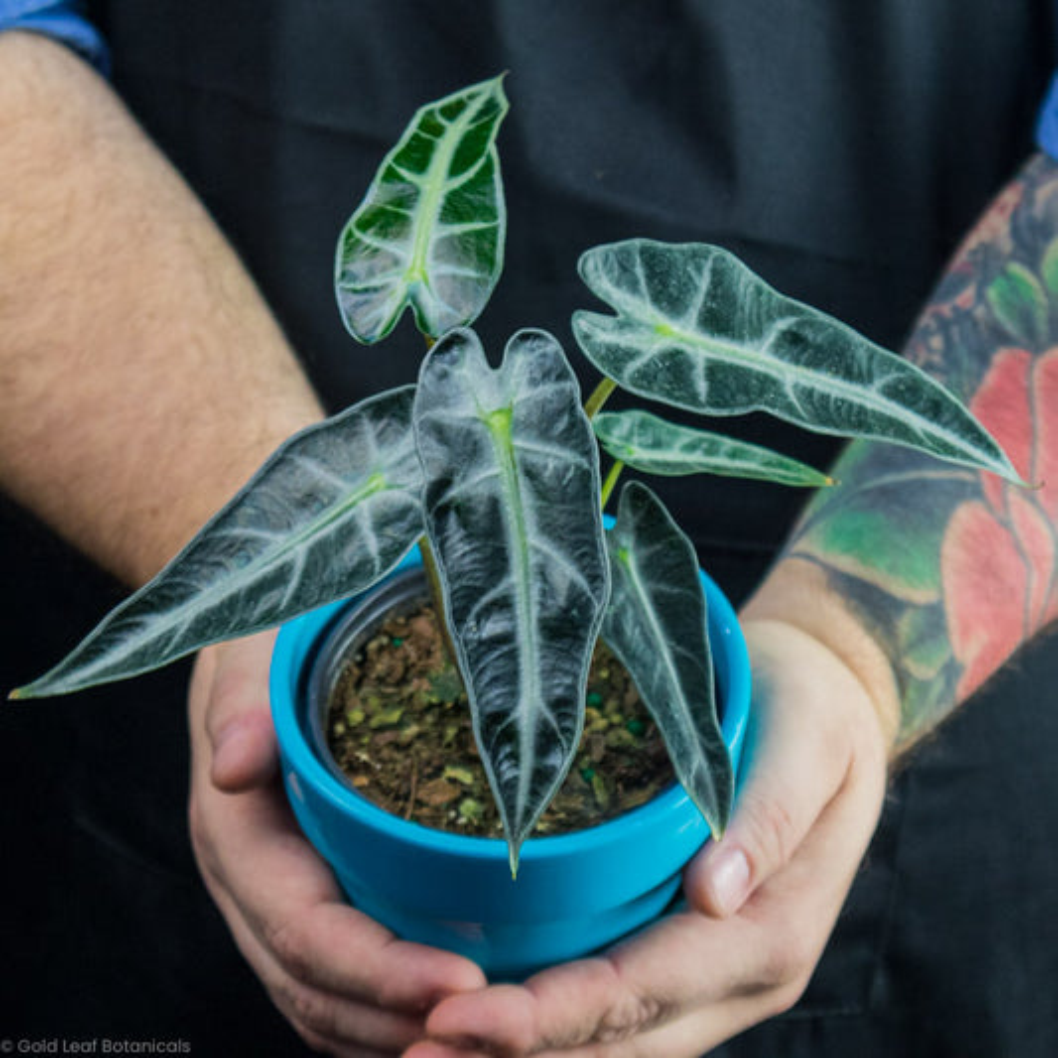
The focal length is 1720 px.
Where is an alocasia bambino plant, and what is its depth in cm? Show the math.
Location: (530, 467)
Edges: (22, 689), (864, 340)
Apparent span = √((864 - 22)² + (689 - 340)²) = 911 px
Real span ≈ 24.9 cm
Depth = focal length × real span / apparent span = 1720 × 24.9 / 911 = 47.0 cm
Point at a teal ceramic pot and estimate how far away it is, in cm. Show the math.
Location: (479, 870)
Edges: (280, 755), (677, 882)
Apparent span = √((677 - 280)² + (882 - 755)²) = 417 px
Real span ≈ 12.9 cm
Depth = focal length × real span / apparent span = 1720 × 12.9 / 417 = 53.2 cm
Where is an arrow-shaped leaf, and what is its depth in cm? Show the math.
Location: (515, 552)
Edges: (507, 346), (515, 866)
Apparent span = √((515 - 507)² + (866 - 346)²) = 520 px
Real span ≈ 13.1 cm
Depth = focal length × real span / apparent span = 1720 × 13.1 / 520 = 43.3 cm
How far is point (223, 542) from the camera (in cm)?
45.6
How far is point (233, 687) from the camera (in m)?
0.617
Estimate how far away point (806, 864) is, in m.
0.610
